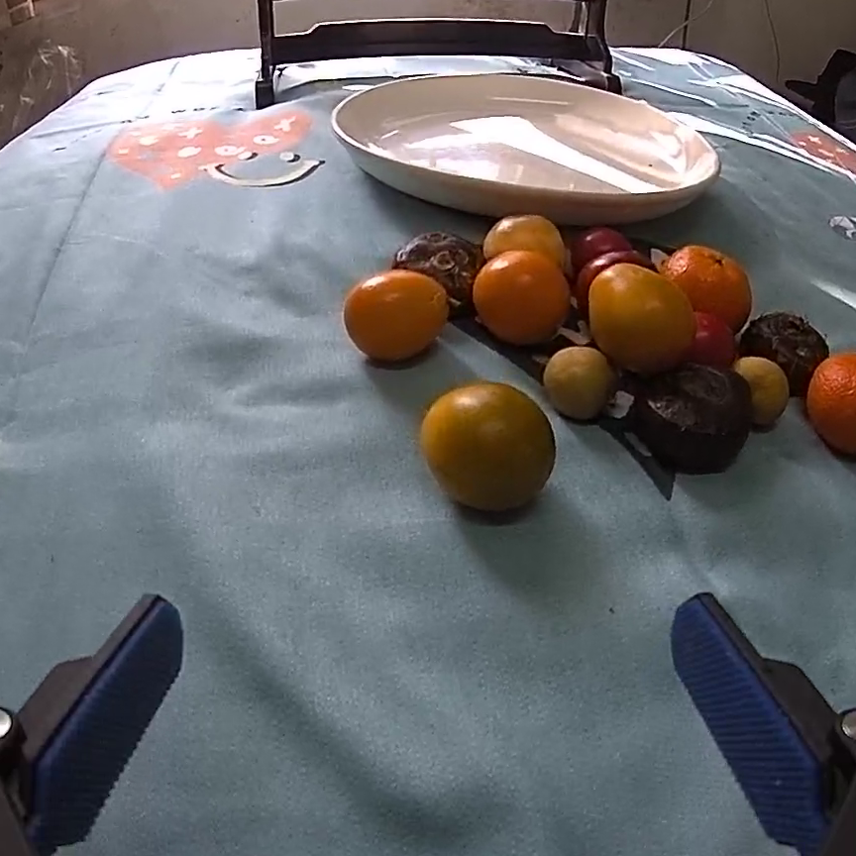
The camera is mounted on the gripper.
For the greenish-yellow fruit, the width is 37 mm.
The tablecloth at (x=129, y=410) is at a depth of 212 mm.
